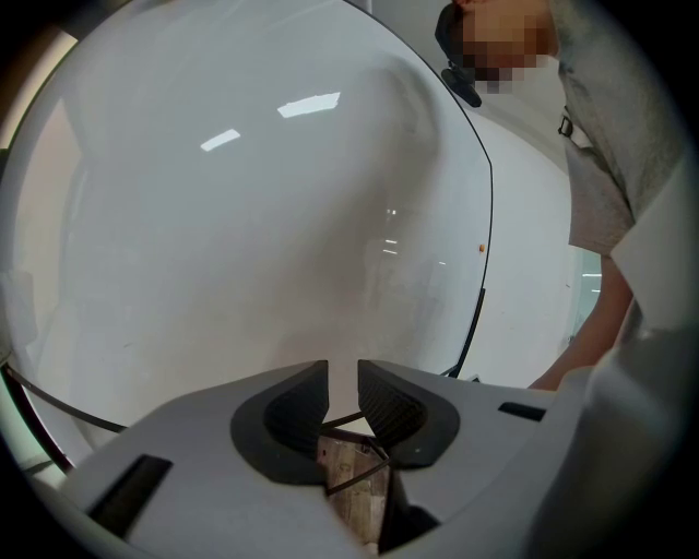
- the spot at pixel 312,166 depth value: 15 centimeters
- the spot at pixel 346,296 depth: 20 centimeters
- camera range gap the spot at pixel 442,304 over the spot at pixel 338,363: 14 centimeters
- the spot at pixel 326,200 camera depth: 16 centimeters
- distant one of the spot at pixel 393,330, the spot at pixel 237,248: the spot at pixel 393,330
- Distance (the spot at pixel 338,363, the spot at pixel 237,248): 19 centimeters
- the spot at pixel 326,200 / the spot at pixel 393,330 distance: 22 centimeters
